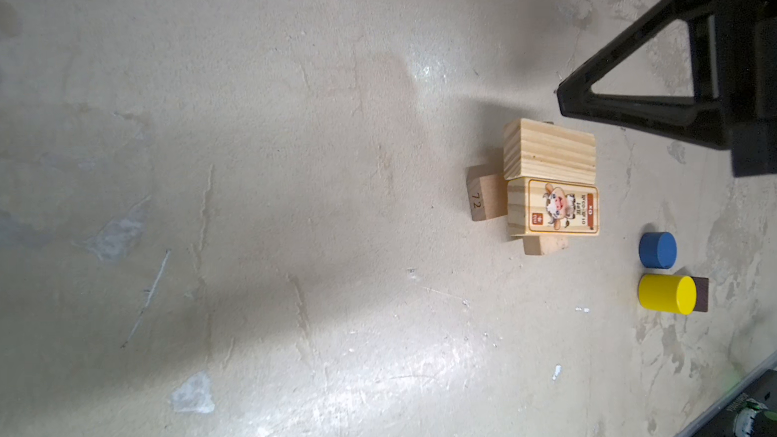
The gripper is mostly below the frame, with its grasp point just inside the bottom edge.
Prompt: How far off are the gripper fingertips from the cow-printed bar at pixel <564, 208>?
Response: Estimated at 5.7 inches.

